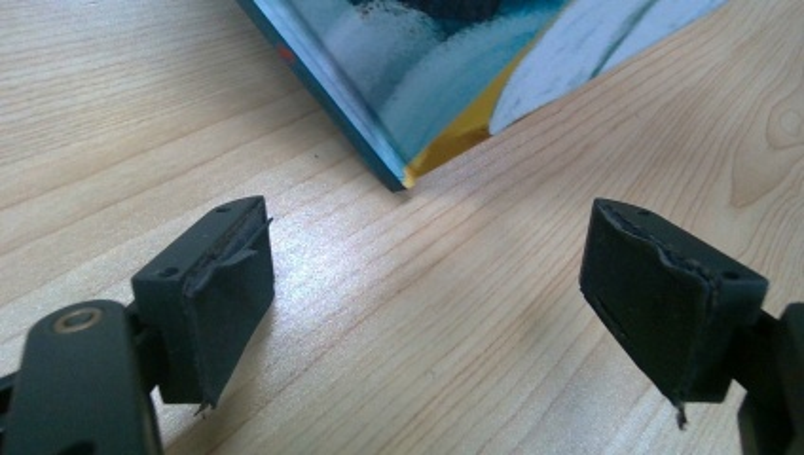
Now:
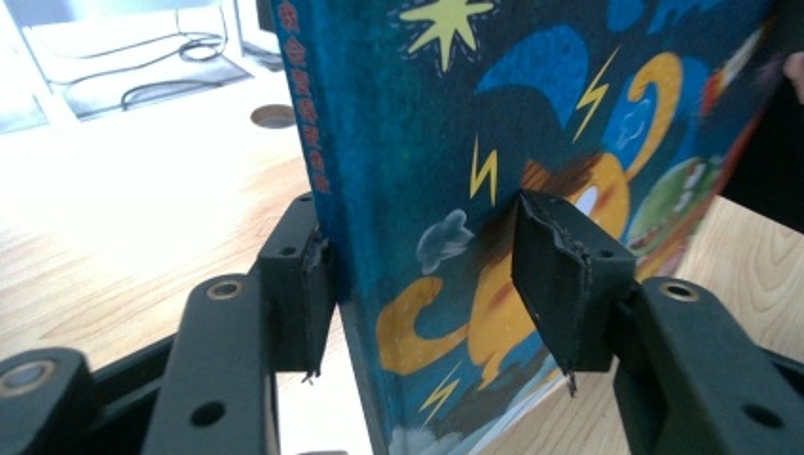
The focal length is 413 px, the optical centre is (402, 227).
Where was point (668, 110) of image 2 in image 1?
out of view
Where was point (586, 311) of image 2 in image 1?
on the gripper
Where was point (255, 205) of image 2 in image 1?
out of view
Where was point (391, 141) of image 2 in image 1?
moved
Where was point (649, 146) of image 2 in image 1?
out of view
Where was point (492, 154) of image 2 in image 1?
out of view
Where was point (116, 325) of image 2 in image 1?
out of view
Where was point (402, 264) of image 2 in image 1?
moved
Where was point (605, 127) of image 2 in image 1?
out of view
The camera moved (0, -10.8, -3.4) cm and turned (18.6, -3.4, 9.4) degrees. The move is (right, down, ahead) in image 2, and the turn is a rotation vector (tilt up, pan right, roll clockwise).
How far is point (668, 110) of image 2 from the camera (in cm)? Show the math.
Match in image 1: out of view, so can't triangulate
Estimated depth ≈ 13.9 cm
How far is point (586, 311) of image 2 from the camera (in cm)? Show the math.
Match in image 1: it moves with the camera, so can't triangulate
Estimated depth ≈ 7.6 cm
